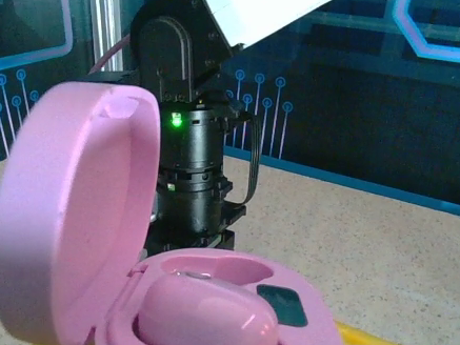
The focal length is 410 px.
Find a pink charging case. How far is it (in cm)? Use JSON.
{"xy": [47, 216], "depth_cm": 4.3}
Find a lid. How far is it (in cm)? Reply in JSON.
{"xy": [86, 249], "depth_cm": 7.4}
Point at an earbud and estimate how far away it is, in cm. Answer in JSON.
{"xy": [195, 316], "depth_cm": 5.6}
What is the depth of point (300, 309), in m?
0.072
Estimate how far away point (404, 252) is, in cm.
50.2
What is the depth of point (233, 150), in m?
0.757
